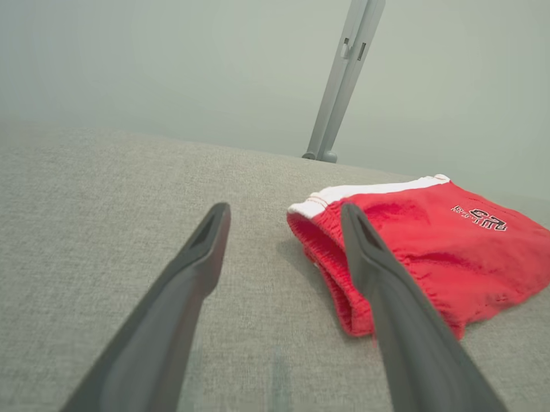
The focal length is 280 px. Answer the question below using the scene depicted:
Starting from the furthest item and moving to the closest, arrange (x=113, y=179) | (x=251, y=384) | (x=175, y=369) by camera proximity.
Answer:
1. (x=113, y=179)
2. (x=251, y=384)
3. (x=175, y=369)

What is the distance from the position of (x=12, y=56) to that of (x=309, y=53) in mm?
602

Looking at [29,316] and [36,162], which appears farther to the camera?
[36,162]

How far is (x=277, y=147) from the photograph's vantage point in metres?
0.696

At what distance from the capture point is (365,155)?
0.744m

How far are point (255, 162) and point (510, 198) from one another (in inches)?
16.56

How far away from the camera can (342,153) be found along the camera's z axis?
73.6 cm

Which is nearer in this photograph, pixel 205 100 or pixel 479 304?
pixel 479 304

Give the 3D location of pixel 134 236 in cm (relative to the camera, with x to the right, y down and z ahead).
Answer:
(-10.4, 2.3, 20.7)

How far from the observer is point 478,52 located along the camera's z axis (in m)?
0.593

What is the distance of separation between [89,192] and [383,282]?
24.7 cm

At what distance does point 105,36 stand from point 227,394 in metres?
0.646

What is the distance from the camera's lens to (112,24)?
510 mm

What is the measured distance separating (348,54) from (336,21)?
7.3cm

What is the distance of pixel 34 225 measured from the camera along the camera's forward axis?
0.648 ft

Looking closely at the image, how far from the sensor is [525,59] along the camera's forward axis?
0.605m

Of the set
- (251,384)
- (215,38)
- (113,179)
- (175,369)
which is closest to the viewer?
(175,369)

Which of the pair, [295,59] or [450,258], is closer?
[450,258]

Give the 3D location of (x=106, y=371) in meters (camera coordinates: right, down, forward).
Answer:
(-0.032, 0.032, 0.053)

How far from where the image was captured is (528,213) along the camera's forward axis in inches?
15.96

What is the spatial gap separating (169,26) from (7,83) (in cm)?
37.5

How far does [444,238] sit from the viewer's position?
0.645 feet

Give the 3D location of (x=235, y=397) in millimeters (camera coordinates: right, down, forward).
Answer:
(-20, 98, 144)
